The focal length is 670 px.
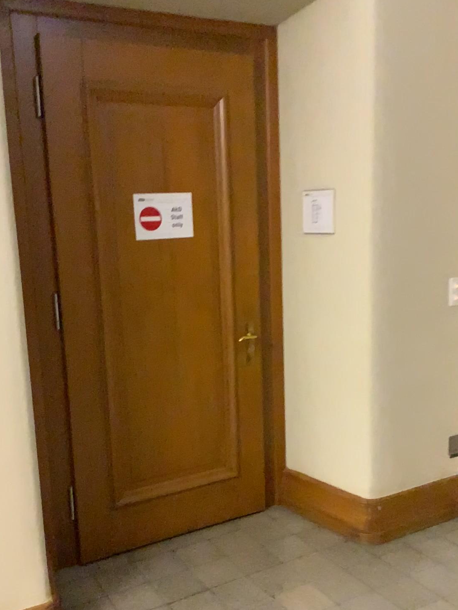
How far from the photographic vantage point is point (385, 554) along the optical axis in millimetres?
3146

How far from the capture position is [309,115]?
10.8 ft

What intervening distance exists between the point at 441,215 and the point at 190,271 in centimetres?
127

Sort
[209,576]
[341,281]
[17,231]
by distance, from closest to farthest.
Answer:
[17,231] → [209,576] → [341,281]

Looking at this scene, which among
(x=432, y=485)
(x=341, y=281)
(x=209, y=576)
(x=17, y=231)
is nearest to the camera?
(x=17, y=231)

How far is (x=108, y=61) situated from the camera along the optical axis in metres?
2.97

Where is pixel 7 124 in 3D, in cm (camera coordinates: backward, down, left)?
(-235, -63, 77)

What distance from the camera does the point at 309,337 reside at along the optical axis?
347cm

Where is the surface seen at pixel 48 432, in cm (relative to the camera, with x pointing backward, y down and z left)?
(-305, 58, 83)

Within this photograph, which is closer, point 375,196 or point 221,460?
point 375,196

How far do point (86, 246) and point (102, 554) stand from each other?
58.3 inches

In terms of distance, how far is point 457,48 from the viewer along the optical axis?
3.24m

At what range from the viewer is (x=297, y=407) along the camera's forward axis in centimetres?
360

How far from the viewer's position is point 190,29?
316 centimetres

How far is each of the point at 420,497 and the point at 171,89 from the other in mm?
2360

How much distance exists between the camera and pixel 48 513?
10.0ft

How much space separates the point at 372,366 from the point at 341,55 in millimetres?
1450

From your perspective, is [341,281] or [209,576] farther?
[341,281]

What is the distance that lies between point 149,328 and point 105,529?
1.00 m

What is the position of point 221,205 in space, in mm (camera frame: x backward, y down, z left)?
(-3345, -494, 36)

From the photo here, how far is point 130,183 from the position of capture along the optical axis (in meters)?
3.09

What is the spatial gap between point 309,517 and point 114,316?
1.52 meters
